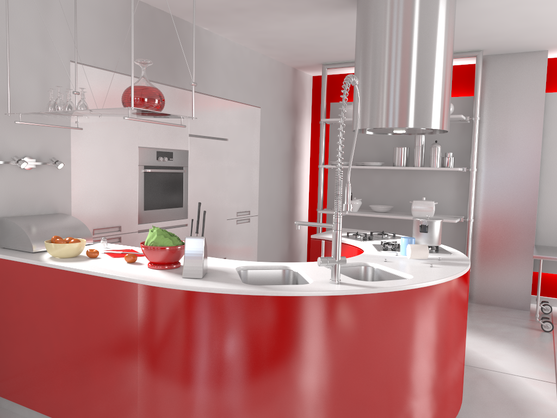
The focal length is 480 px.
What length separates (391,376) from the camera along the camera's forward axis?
6.94 feet

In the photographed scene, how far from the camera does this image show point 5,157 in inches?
109

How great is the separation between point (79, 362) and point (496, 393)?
2.48 metres

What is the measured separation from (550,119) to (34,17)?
457cm

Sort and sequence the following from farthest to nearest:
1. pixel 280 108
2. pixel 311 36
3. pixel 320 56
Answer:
1. pixel 280 108
2. pixel 320 56
3. pixel 311 36

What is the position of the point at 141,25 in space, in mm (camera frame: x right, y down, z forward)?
(-1032, -1375, 3625)

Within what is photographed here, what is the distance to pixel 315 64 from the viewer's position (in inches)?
221

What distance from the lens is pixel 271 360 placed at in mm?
1975

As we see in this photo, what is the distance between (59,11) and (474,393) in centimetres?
354

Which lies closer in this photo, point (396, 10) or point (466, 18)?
point (396, 10)

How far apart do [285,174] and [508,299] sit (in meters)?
2.79

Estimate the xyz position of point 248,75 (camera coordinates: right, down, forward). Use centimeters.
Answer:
(-31, -137, 496)

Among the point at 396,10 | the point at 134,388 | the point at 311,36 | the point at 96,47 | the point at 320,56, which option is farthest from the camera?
the point at 320,56

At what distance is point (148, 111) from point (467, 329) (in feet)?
11.3

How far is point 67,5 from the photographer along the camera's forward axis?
3.07m

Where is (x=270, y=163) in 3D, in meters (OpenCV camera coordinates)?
(-0.10, -0.52, 5.46)

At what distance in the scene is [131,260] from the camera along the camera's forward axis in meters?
2.42

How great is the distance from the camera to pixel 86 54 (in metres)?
3.22

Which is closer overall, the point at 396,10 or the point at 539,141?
the point at 396,10

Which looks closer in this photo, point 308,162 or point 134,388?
point 134,388

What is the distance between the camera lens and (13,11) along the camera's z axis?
9.06ft

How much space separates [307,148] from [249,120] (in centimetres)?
143

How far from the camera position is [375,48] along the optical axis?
10.0 feet
